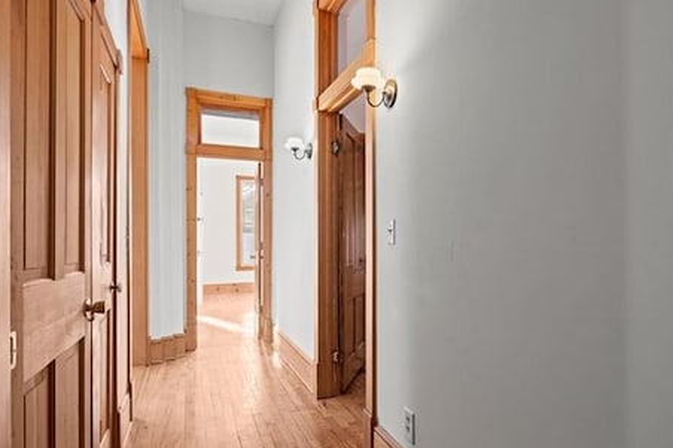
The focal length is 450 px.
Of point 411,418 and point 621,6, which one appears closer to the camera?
point 621,6

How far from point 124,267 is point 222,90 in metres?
2.56

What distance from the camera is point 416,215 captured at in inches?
74.3

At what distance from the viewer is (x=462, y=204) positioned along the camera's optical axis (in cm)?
155

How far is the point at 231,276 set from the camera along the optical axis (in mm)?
9616

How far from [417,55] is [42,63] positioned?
131cm

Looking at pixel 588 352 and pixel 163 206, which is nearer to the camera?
pixel 588 352

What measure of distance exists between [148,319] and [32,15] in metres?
3.40

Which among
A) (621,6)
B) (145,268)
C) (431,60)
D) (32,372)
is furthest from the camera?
(145,268)

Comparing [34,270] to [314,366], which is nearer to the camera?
[34,270]

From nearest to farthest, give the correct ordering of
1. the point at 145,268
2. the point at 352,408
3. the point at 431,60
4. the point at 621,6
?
the point at 621,6 → the point at 431,60 → the point at 352,408 → the point at 145,268

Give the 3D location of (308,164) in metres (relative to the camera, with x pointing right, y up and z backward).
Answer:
(-0.21, 0.47, -3.59)

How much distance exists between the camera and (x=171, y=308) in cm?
432

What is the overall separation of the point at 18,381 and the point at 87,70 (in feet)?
3.54

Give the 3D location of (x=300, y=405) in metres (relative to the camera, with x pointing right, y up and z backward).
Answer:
(-0.24, -1.26, -3.11)

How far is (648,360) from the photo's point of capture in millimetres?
866

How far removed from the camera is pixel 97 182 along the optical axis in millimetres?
1907

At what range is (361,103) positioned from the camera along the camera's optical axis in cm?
444

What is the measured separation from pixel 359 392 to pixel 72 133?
8.69 ft

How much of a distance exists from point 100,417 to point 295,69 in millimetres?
3014

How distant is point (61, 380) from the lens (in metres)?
1.40

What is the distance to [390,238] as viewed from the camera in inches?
83.5

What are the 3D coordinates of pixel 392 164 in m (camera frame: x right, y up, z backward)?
(0.27, 0.28, -2.11)
